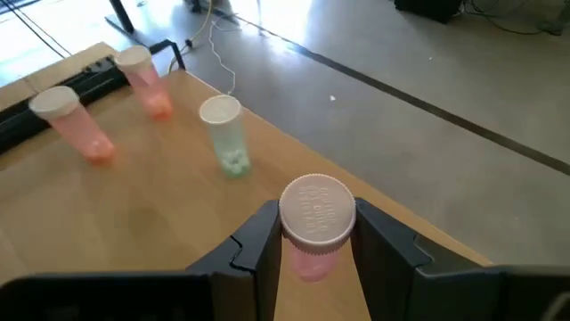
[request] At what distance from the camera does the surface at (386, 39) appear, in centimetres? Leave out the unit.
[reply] 216.0
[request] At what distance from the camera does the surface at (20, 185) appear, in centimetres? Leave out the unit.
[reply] 22.8
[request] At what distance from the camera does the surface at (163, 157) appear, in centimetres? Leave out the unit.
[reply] 24.2
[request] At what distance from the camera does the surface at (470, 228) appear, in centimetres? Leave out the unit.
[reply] 124.5
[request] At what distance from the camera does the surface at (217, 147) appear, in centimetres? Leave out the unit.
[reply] 20.4
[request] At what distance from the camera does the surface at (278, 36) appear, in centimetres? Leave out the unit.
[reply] 224.5
